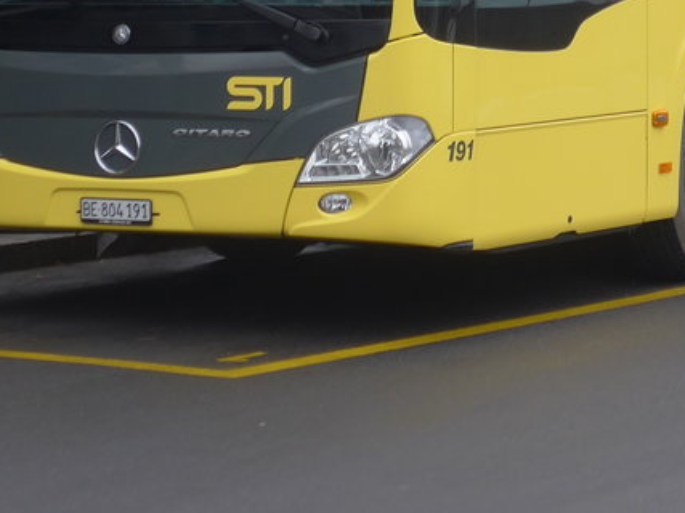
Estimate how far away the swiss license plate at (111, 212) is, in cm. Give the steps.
Endpoints: (78, 211), (153, 214)
True size ≈ 27.5 cm
Size in pixels = √((153 − 78)² + (214 − 211)²) = 75 px
Focal length ≈ 4110 px
Depth = focal length × true size / size in pixels = 4110 × 27.5 / 75 = 1507.0 cm
